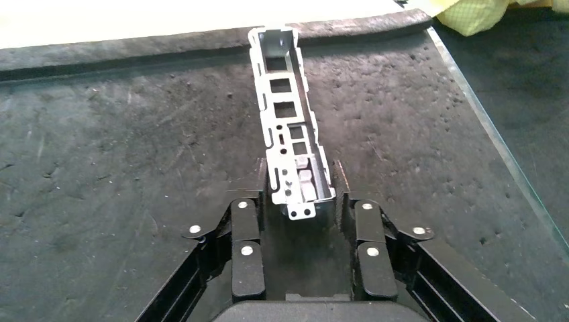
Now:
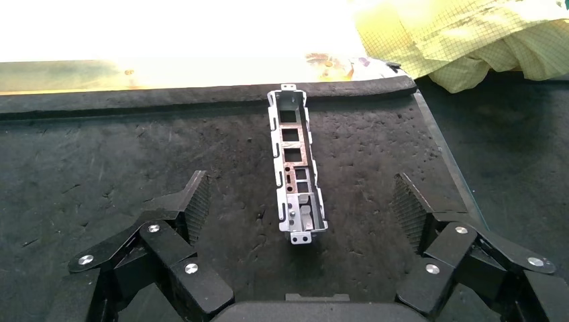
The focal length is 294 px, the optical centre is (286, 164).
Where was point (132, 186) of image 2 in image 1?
[82, 161]
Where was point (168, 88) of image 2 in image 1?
[123, 39]
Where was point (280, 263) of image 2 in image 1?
[277, 245]
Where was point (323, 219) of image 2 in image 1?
[329, 185]
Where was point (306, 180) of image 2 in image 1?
[304, 139]
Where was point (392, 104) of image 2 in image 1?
[403, 44]
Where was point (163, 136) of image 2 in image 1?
[120, 98]
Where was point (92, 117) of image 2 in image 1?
[27, 79]
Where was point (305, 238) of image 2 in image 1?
[307, 211]
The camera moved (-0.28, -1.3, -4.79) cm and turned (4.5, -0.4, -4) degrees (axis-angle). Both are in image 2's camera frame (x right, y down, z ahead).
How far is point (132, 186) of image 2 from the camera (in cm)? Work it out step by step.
Same point in image 1: (82, 161)
Lens distortion: small
Without the rotation = (82, 161) rotated by (-4.5, 0.4, 4) degrees = (85, 170)
Shift in x = 85 - 132 = -47 px
Pixels from centre = 85 - 286 = -201 px
Depth = (focal length * move right - pixels from centre * move ahead) / shift = (294 * (-0.28) - (-201) * (-4.79)) / (-47) = (-82.32 - 962.79) / (-47) = -1045.11 / (-47) = 22.2 cm
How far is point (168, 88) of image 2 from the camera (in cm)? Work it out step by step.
Same point in image 1: (123, 39)
Lens distortion: small
Without the rotation = (123, 39) rotated by (-4.5, 0.4, 4) degrees = (139, 55)
Shift in y = 55 - 88 = -33 px
Pixels from centre = 55 - 164 = -109 px
Depth = (focal length * move down - pixels from centre * move ahead) / shift = (294 * (-1.3) - (-109) * (-4.79)) / (-33) = (-382.2 - 522.11) / (-33) = -904.31 / (-33) = 27.4 cm
